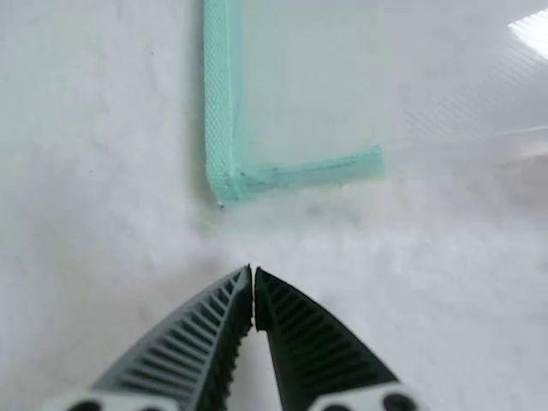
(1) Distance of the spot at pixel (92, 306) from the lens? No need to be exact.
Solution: 16 centimetres
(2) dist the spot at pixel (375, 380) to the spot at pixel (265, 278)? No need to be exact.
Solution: 5 centimetres
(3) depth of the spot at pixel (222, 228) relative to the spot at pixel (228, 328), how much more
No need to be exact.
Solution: 5 centimetres
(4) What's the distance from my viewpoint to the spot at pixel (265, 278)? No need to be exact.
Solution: 13 centimetres
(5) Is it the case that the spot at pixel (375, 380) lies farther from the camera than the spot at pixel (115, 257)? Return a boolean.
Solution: false
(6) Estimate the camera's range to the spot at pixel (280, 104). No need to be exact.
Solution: 16 centimetres
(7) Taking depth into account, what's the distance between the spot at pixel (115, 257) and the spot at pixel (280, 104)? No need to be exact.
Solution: 9 centimetres
